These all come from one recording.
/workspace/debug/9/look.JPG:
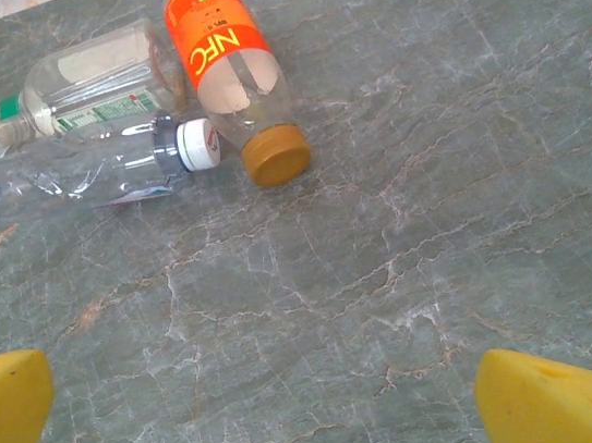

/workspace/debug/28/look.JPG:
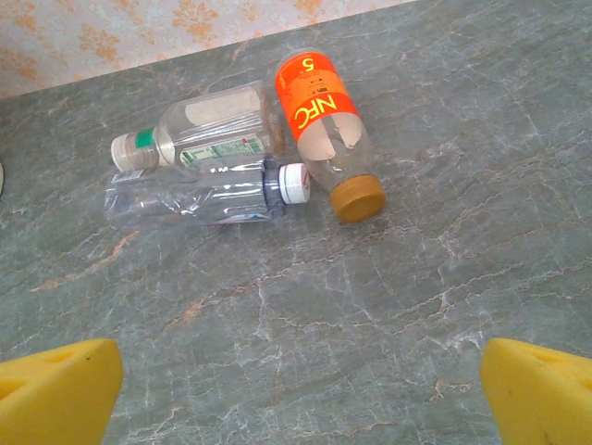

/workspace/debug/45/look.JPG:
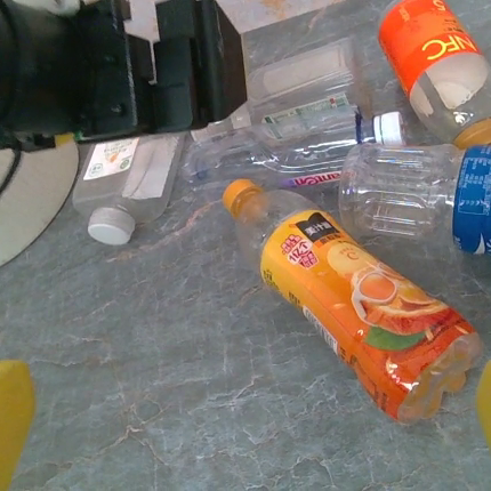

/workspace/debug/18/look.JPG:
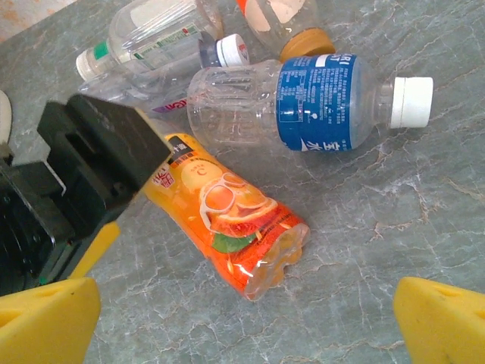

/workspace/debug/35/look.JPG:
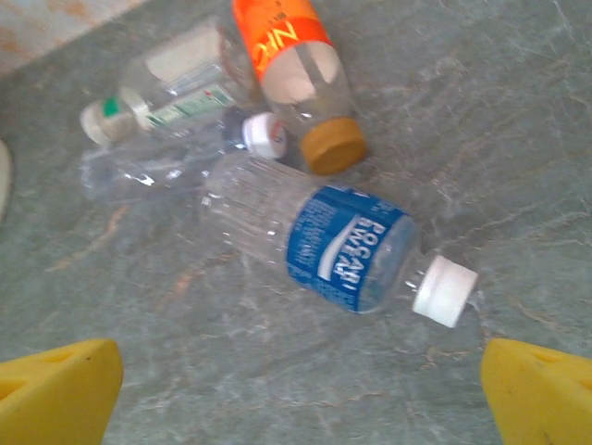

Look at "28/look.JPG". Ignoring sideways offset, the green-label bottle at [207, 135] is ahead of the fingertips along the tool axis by 249 mm.
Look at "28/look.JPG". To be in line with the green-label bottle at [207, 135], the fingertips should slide 81 mm to the left.
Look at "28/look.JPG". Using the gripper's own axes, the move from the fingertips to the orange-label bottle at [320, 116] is 15 mm to the right, 21 mm up and 220 mm forward.
